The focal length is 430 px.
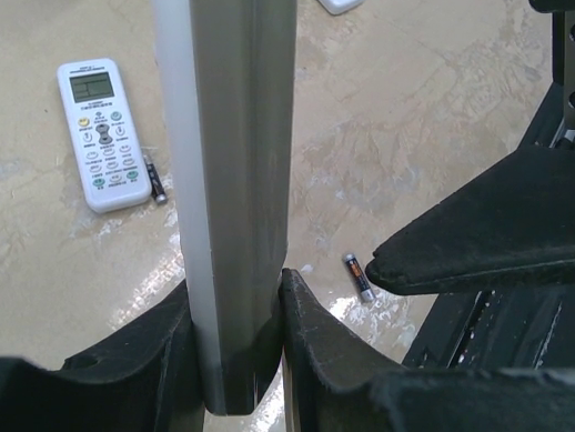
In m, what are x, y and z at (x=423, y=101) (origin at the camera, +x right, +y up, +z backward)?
(0.143, 0.121, -0.458)

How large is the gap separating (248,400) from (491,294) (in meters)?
0.351

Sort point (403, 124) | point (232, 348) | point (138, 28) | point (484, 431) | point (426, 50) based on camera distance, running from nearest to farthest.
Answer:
point (484, 431) < point (232, 348) < point (138, 28) < point (403, 124) < point (426, 50)

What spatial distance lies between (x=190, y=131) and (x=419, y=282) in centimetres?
6.4

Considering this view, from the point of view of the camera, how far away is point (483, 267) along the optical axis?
0.326 ft

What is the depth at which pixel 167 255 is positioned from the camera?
338mm

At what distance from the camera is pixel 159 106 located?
0.377m

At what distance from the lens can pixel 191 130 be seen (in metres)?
0.068

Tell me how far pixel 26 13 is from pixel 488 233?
0.430 m

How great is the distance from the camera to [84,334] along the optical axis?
305 mm

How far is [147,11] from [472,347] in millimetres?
428

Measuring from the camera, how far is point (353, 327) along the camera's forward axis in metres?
0.360

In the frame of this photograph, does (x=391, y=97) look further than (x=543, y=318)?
Yes

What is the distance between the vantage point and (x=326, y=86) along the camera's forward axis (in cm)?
43.1

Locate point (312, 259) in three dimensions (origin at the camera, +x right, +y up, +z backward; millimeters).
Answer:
(21, -36, -369)

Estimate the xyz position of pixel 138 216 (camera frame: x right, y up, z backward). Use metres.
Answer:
(-0.120, 0.000, -0.342)

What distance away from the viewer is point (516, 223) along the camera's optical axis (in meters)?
0.106

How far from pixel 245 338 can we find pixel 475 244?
5.8 centimetres

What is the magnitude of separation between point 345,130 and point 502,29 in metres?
0.276

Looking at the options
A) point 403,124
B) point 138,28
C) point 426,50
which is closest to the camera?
point 138,28

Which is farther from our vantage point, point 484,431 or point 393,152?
point 393,152

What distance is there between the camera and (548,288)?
415mm

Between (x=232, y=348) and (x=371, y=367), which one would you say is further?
(x=232, y=348)
